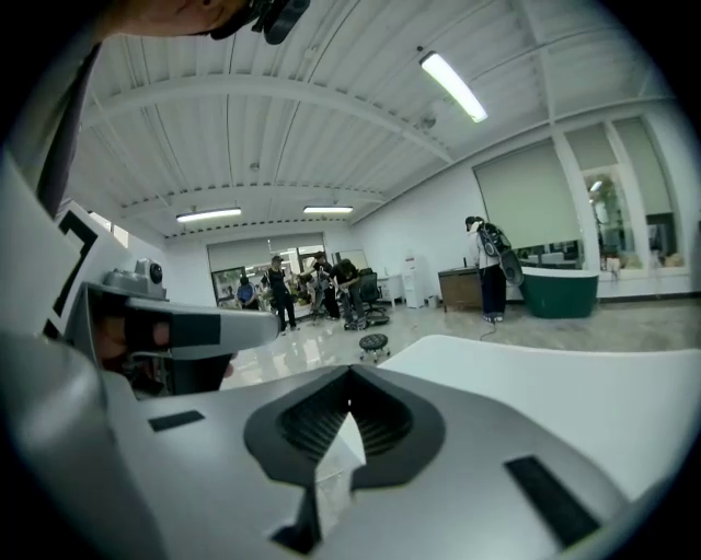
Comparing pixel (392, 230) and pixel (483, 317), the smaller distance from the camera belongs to pixel (483, 317).
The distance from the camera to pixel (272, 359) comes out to 2.26 m.
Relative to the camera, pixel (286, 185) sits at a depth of 2.74 m.
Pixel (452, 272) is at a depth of 2.56 m.
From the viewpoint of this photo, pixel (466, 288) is 2.41 m away.
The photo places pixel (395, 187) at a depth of 3.58 m.
